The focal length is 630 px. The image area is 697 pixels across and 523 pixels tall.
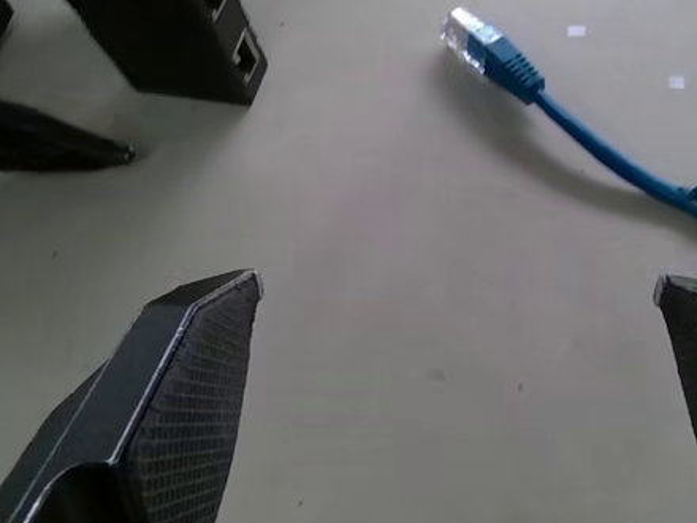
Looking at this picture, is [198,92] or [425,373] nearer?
[425,373]

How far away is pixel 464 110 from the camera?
0.20 meters

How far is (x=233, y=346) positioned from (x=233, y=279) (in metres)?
0.01

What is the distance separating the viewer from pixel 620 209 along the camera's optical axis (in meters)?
0.17

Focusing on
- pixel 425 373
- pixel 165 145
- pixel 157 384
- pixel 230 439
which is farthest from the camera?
pixel 165 145

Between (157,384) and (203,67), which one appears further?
(203,67)

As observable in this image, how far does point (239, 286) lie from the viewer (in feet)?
0.32

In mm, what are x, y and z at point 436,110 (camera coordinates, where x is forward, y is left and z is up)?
(198, -28, 48)

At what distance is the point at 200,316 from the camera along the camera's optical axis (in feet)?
0.26

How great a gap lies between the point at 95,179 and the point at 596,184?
156mm

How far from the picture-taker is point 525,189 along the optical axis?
179 mm

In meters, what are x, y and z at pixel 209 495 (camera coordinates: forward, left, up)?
(0.078, 0.017, -0.029)

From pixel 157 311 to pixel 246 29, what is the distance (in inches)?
5.59

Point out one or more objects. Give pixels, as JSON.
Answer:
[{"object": "blue Ethernet cable", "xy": [647, 179]}]

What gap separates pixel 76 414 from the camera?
0.209ft

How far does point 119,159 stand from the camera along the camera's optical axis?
0.20 m

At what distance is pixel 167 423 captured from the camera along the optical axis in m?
0.07

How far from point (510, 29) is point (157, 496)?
0.19 metres
